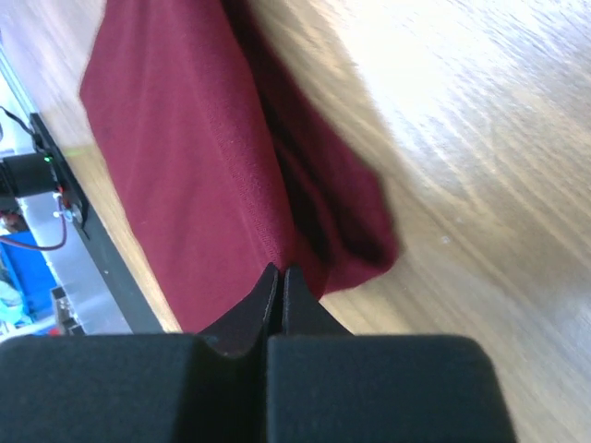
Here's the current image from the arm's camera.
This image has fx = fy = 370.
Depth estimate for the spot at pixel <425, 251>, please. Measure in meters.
Around 0.157 m.
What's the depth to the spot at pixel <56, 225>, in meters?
It's roughly 0.689 m from the lens.
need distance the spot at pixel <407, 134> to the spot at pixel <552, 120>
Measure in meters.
~0.049 m
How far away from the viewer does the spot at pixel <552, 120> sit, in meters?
Approximately 0.112 m.
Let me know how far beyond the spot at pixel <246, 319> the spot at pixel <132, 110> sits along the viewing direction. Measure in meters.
Close to 0.191 m.
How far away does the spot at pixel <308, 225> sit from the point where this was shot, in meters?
The camera is 0.177 m from the spot at pixel <308, 225>.
